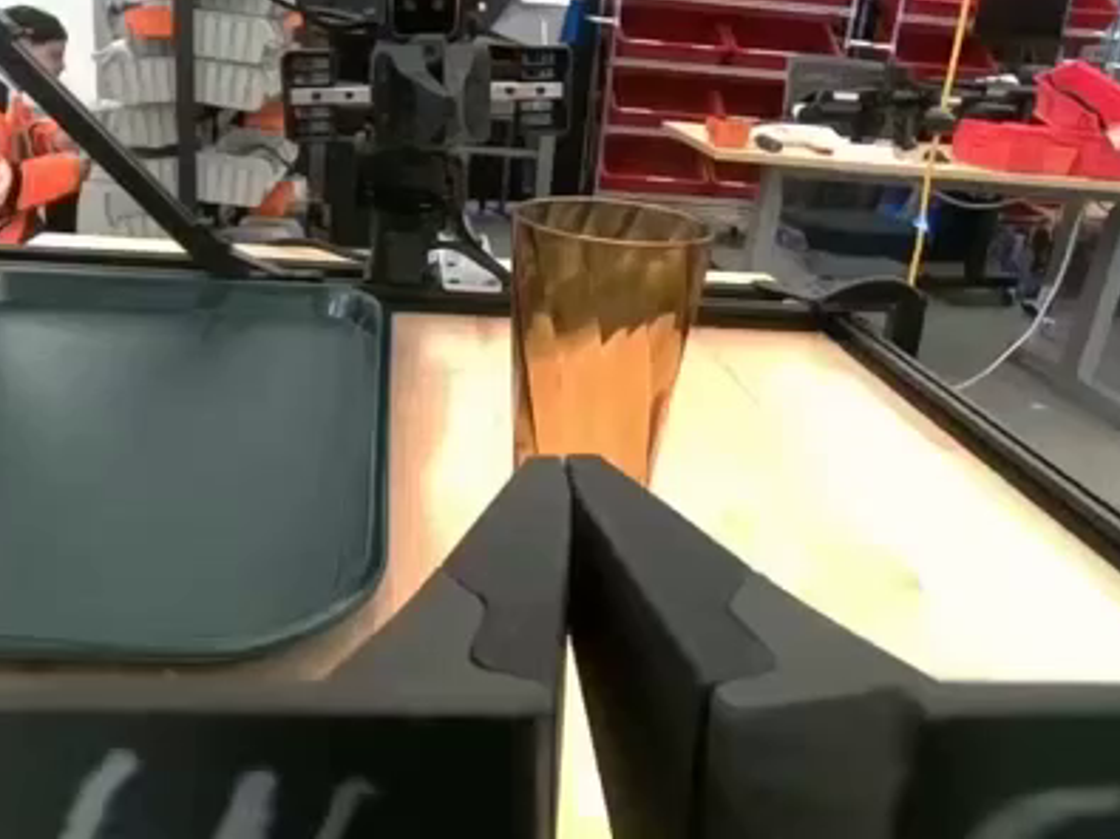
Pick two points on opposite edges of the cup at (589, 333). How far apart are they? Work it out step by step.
Physical size ≈ 7.5 cm
Opposite edges: (514, 322), (685, 349)
Apparent size = sqrt((685 - 514)^2 + (349 - 322)^2) = 173 px
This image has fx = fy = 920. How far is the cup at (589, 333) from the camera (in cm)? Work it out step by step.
Distance = focal length * physical size / apparent size = 920 * 7.5 / 173 = 39.9 cm
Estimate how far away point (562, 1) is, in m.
3.832
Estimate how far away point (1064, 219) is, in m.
3.097
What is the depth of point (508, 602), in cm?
6.8
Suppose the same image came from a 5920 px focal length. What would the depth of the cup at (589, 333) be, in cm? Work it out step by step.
Distance = focal length * physical size / apparent size = 5920 * 7.5 / 173 = 256.6 cm
